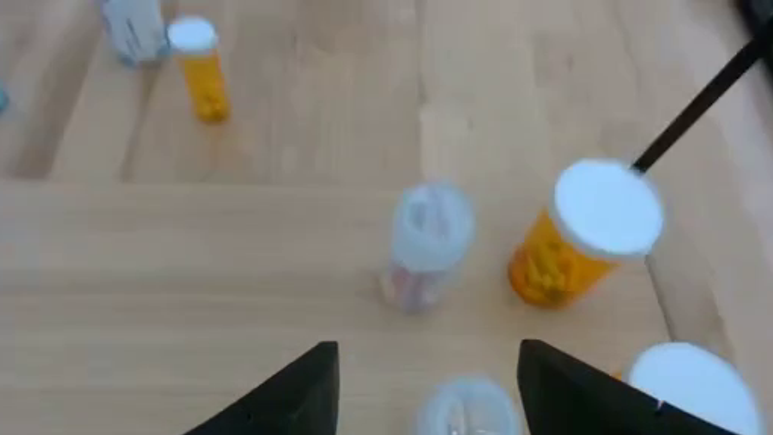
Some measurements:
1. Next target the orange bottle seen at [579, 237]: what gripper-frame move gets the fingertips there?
6.5 cm to the right, then 0.4 cm up, then 8.5 cm forward
